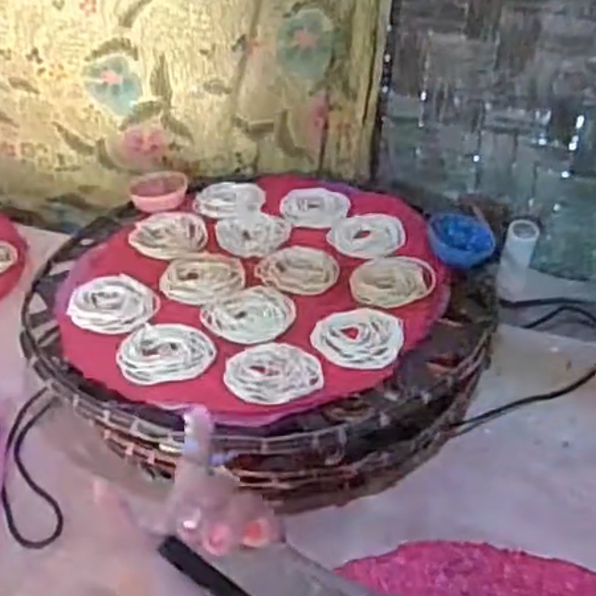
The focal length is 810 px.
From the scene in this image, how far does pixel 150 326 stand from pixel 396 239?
257mm

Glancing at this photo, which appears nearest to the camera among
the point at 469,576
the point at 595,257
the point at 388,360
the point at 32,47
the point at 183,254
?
the point at 469,576

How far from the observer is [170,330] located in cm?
67.2

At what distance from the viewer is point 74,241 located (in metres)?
0.804

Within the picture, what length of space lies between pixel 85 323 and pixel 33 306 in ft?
0.206

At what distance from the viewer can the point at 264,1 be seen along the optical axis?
79.8 cm

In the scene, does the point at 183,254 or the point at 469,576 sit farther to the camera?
the point at 183,254

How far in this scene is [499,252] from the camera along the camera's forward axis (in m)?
0.941

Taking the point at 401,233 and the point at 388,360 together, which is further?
the point at 401,233

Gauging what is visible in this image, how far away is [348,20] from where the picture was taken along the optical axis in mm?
804

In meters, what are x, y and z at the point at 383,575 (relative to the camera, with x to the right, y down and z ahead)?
(0.060, 0.195, 0.577)

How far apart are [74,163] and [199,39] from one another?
254 mm

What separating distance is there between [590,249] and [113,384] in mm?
586

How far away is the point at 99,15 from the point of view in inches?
31.46

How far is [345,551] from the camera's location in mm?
595

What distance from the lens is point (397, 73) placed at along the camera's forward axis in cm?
88.6

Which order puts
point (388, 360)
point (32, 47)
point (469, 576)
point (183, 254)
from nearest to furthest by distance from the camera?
point (469, 576) < point (388, 360) < point (183, 254) < point (32, 47)

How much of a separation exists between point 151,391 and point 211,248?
0.207 meters

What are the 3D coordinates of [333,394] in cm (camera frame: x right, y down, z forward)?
(2.6, 7.2, 61.4)

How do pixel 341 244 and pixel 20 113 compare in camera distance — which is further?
pixel 20 113

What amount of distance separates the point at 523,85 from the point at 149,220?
0.419 meters

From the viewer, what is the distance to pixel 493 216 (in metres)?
0.951

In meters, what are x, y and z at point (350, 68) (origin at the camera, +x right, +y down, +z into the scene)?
(0.054, -0.239, 0.837)
